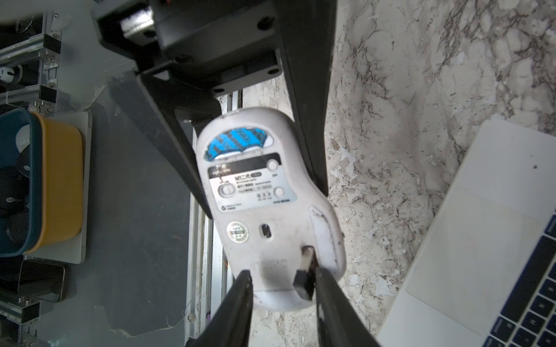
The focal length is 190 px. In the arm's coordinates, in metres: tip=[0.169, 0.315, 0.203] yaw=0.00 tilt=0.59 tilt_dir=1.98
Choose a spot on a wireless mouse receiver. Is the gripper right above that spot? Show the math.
Wireless mouse receiver: pixel (305, 270)
Spot straight below the gripper: (281, 281)
Offset right in the picture ≈ 0.014 m
Offset up in the picture ≈ 0.010 m
Picture right, in the arm's axes = (cos(yaw), sin(yaw)) = (cos(0.00), sin(0.00)) = (1.000, 0.000)
Picture up, in the arm's axes = (-sin(yaw), cos(yaw)) = (0.000, 1.000)
Move = offset right * picture right + offset up * picture up = 0.014 * (1.000, 0.000) + 0.010 * (0.000, 1.000) = (0.014, 0.010) m
Target = tip + move = (0.169, 0.315) + (0.014, 0.010) = (0.183, 0.325) m
Length of the move = sqrt(0.014^2 + 0.010^2) = 0.017 m
Lined up (within 0.02 m)? 0.017 < 0.02, so yes
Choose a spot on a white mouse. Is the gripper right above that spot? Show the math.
White mouse: pixel (258, 192)
Spot straight below the gripper: (281, 281)
Offset right in the picture ≈ -0.008 m
Offset up in the picture ≈ 0.042 m
Picture right, in the arm's axes = (cos(yaw), sin(yaw)) = (cos(0.00), sin(0.00)) = (1.000, 0.000)
Picture up, in the arm's axes = (-sin(yaw), cos(yaw)) = (0.000, 1.000)
Move = offset right * picture right + offset up * picture up = -0.008 * (1.000, 0.000) + 0.042 * (0.000, 1.000) = (-0.008, 0.042) m
Target = tip + move = (0.169, 0.315) + (-0.008, 0.042) = (0.161, 0.357) m
Length of the move = sqrt((-0.008)^2 + 0.042^2) = 0.043 m
Lined up (within 0.02 m)? 0.043 >= 0.02, so no
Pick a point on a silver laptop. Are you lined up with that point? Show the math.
Silver laptop: pixel (481, 240)
Spot straight below the gripper: (281, 281)
Offset right in the picture ≈ 0.193 m
Offset up in the picture ≈ -0.012 m, ignoring height (the point only appears above the landing spot because of the viewpoint)
Picture right, in the arm's axes = (cos(yaw), sin(yaw)) = (cos(0.00), sin(0.00)) = (1.000, 0.000)
Picture up, in the arm's axes = (-sin(yaw), cos(yaw)) = (0.000, 1.000)
Move = offset right * picture right + offset up * picture up = 0.193 * (1.000, 0.000) + (-0.012) * (0.000, 1.000) = (0.193, -0.012) m
Target = tip + move = (0.169, 0.315) + (0.193, -0.012) = (0.362, 0.303) m
Length of the move = sqrt(0.193^2 + (-0.012)^2) = 0.193 m
Lined up (within 0.02 m)? 0.193 >= 0.02, so no
